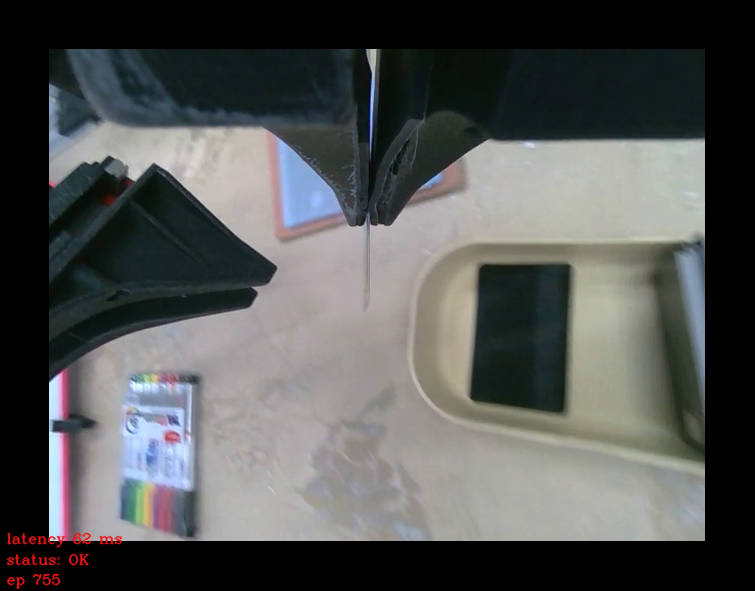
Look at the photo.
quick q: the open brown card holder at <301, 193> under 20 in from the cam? Yes
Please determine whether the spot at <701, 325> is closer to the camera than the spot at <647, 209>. Yes
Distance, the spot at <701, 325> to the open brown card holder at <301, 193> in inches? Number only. 10.8
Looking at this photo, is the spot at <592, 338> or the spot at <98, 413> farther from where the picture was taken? spot at <98, 413>
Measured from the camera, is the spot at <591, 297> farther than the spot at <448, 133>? Yes
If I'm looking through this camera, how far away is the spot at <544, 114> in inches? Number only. 1.3
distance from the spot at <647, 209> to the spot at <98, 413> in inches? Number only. 21.0
